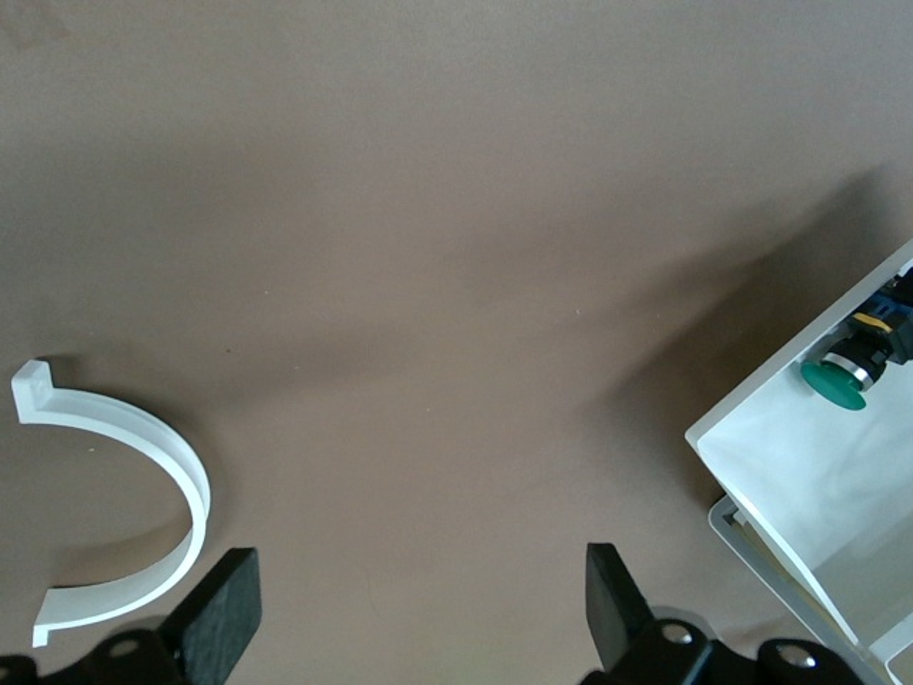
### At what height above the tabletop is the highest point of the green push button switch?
Roughly 8.0 centimeters

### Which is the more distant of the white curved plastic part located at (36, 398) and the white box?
The white box

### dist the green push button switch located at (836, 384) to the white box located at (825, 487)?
Roughly 11.3 centimeters

